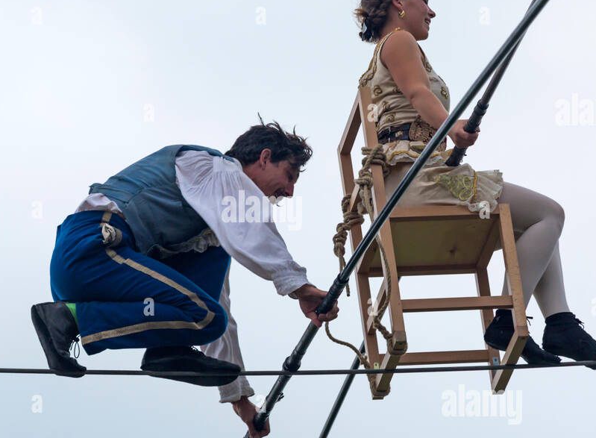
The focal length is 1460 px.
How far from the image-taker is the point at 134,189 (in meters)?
5.86

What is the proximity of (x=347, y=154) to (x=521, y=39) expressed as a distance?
5.86 ft

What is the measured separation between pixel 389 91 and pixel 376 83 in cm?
8

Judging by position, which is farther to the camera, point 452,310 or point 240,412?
point 240,412

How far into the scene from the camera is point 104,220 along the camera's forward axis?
5753 mm

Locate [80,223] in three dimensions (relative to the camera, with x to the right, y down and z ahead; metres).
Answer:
(-0.86, 0.02, 5.75)

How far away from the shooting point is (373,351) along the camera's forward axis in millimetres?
5856

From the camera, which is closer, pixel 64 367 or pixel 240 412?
pixel 64 367

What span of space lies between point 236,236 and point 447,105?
111 centimetres

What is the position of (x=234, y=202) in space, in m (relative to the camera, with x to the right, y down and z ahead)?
(-0.25, -0.06, 5.71)

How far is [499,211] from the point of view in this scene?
5745mm

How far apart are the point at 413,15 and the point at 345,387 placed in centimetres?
169

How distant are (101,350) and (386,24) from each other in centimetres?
182

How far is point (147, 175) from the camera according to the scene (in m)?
5.88

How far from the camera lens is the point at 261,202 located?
5715 millimetres

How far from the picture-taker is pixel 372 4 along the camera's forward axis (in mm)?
6179

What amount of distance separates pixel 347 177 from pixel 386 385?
1.00 meters

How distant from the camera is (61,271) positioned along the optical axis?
571cm

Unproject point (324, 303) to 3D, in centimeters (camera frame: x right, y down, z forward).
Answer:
(10, 32, 548)

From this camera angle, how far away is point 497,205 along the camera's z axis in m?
5.76
